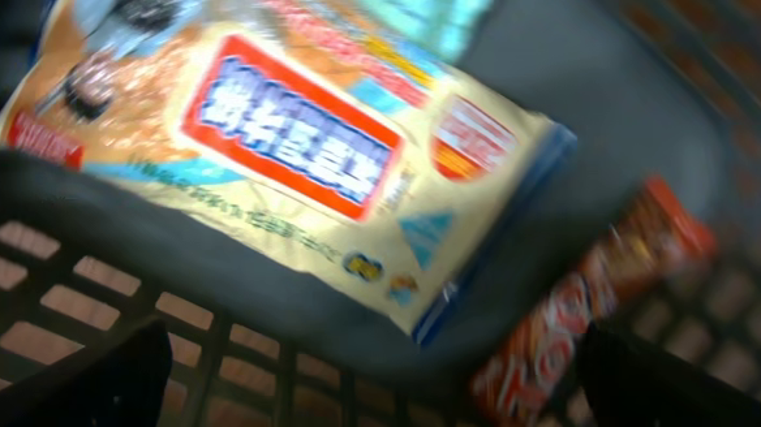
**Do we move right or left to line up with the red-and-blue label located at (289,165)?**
left

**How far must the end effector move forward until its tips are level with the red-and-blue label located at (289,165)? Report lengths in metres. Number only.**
0.090

